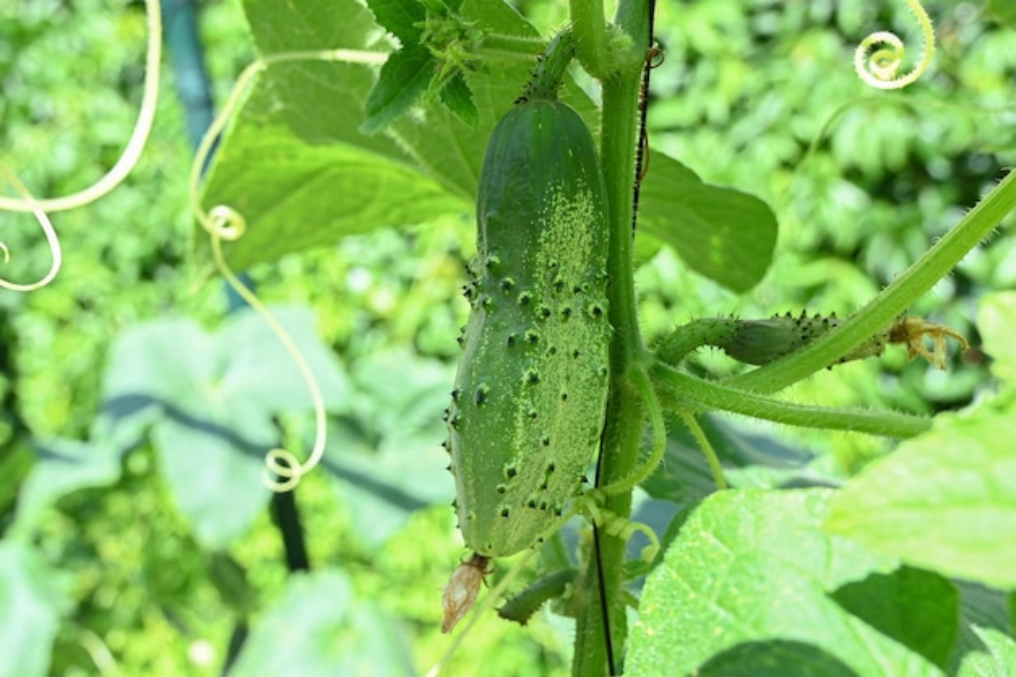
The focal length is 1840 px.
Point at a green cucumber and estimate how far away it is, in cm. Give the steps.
Location: (529, 330)
Edge pixels: (510, 554), (544, 62)
Size in the image = √((544 - 510)² + (554 - 62)²) = 493 px
Real size ≈ 9.8 cm
Depth = focal length · real size / size in the image = 1840 · 9.8 / 493 = 36.6 cm
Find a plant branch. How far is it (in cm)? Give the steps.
Location: (776, 409)
Edge pixels: (656, 383), (925, 429)
Size in the image = √((925 - 656)² + (429 - 383)²) = 273 px
Real size ≈ 5.5 cm
Depth = focal length · real size / size in the image = 1840 · 5.5 / 273 = 37.1 cm
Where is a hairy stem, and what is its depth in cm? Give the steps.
Location: (886, 296)
Edge pixels: (753, 390), (1013, 198)
Size in the image = √((1013 - 753)² + (390 - 198)²) = 323 px
Real size ≈ 6.6 cm
Depth = focal length · real size / size in the image = 1840 · 6.6 / 323 = 37.6 cm
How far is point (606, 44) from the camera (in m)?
0.370
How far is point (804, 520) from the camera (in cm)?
34.2
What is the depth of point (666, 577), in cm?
34.6
